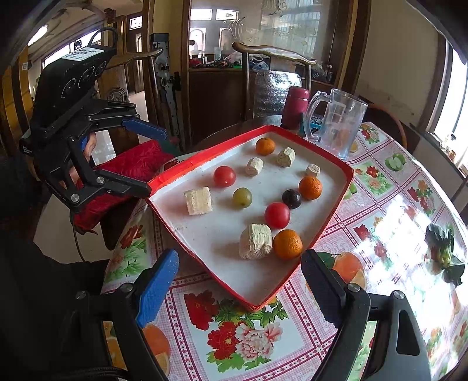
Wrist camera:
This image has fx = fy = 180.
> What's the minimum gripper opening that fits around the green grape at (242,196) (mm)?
Approximately 26 millimeters
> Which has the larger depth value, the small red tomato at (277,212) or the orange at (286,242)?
The small red tomato
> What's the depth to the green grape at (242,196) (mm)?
Approximately 228 millimeters
